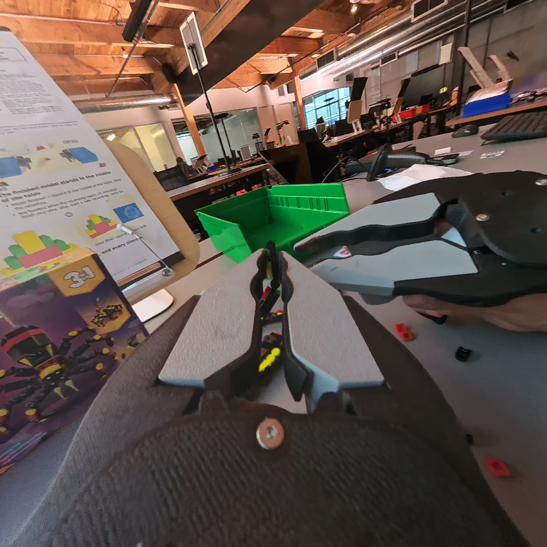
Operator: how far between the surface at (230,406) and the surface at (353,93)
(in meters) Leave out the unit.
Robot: 3.706
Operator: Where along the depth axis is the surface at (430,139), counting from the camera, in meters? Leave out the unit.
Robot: 1.147
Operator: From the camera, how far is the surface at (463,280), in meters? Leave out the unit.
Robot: 0.121
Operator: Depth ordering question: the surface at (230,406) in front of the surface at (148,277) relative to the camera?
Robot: Yes
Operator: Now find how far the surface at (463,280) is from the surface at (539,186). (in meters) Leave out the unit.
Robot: 0.077
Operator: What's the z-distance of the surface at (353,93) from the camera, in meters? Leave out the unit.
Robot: 2.857
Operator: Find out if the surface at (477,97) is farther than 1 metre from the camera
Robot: Yes
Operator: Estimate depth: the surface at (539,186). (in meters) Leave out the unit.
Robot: 0.132
